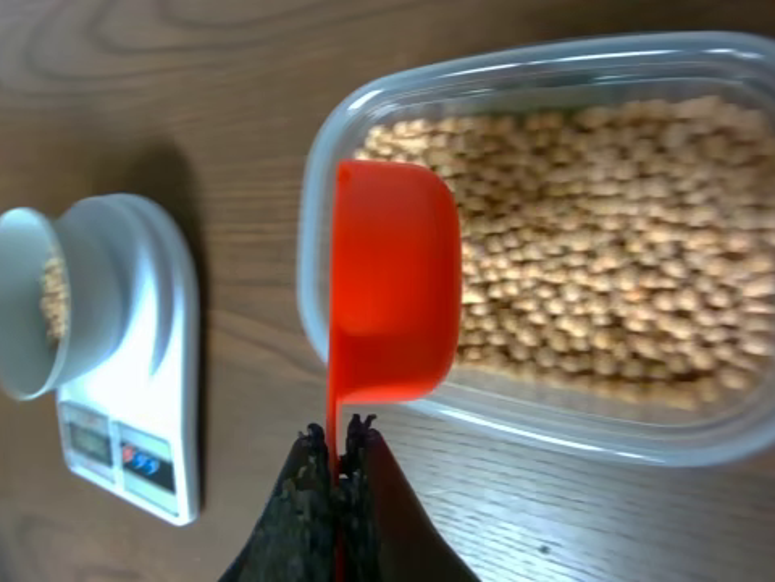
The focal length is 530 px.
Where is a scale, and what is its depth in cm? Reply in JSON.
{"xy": [126, 404], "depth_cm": 36.8}
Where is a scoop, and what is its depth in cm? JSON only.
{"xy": [396, 269], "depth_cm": 10.1}
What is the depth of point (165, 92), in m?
0.370
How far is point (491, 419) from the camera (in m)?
0.162
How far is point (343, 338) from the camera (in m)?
0.097
